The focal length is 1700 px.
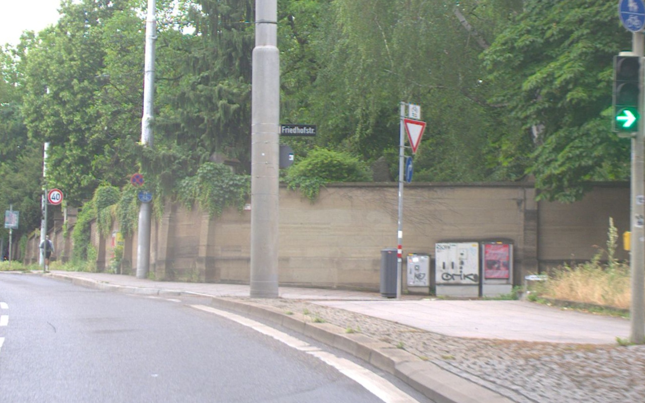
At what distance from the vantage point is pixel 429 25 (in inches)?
1712

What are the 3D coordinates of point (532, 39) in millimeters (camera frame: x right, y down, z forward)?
(5015, -3856, 40868)

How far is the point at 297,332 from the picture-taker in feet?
62.9

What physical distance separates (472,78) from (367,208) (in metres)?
4.44

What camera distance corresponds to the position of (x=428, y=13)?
4333 centimetres

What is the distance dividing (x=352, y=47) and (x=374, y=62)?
1866 mm

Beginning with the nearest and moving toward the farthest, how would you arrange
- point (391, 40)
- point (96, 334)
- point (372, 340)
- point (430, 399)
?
point (430, 399), point (372, 340), point (96, 334), point (391, 40)

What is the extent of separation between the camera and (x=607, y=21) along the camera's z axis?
1529 inches

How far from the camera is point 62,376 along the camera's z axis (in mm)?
14234

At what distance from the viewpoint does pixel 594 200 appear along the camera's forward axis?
44327 mm

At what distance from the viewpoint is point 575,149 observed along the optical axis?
39.4 meters

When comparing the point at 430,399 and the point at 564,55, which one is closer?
the point at 430,399

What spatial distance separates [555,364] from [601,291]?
12735 mm

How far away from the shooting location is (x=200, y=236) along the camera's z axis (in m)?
47.3

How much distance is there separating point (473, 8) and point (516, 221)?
578cm

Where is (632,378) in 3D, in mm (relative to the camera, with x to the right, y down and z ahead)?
(2275, 1291, 12546)

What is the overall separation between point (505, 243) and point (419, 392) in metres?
31.5

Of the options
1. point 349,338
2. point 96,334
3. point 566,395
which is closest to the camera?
point 566,395

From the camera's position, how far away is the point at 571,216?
146ft

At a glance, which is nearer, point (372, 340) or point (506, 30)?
point (372, 340)

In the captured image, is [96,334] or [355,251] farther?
[355,251]

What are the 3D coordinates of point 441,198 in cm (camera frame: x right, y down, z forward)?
(316, -8, 4516)

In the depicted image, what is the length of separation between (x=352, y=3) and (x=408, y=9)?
1.93 m
